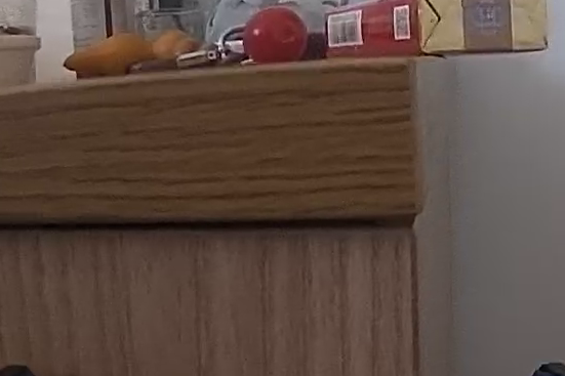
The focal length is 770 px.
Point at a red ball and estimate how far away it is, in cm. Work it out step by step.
Location: (275, 38)
Edge pixels: (243, 34), (307, 34)
Size in pixels = 307 − 243 = 64 px
Real size ≈ 3.0 cm
Distance from the camera = focal length × real size / size in pixels = 770 × 3.0 / 64 = 36.1 cm
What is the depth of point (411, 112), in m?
0.114
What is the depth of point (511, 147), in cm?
56.1
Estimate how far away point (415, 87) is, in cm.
11.4
